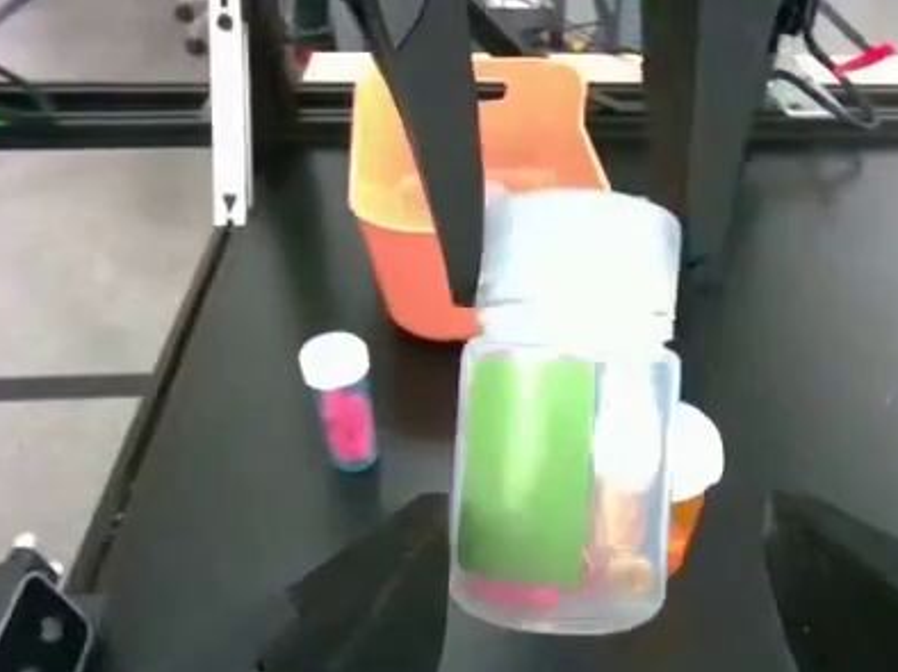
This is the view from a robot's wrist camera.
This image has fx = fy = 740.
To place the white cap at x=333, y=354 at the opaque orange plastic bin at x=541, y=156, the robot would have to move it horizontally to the right in the image.
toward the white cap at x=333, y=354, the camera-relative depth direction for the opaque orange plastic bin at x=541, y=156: closer
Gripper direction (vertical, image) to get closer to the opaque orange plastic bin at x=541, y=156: up.
